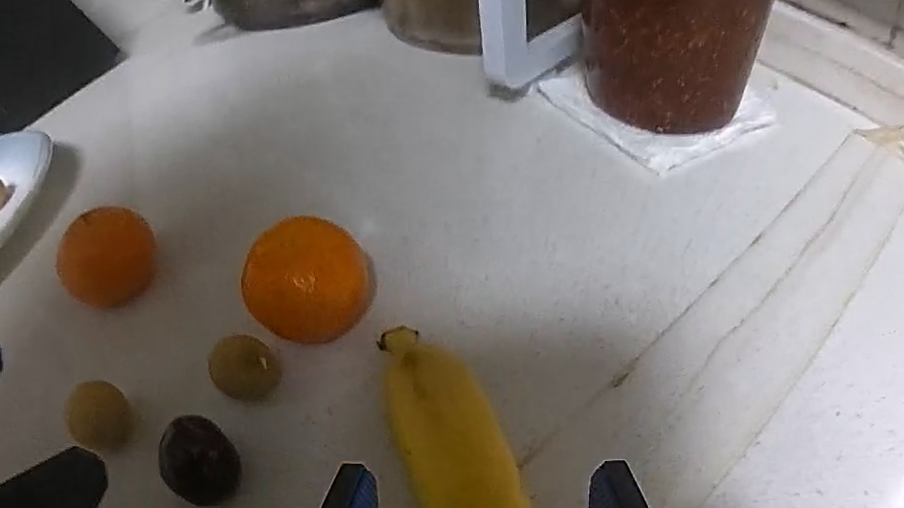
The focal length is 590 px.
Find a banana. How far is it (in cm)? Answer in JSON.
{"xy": [464, 488], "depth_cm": 14.7}
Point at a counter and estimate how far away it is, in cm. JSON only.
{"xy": [809, 430], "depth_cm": 17.5}
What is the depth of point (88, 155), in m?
0.320
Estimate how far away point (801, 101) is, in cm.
30.3
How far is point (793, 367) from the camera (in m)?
0.191
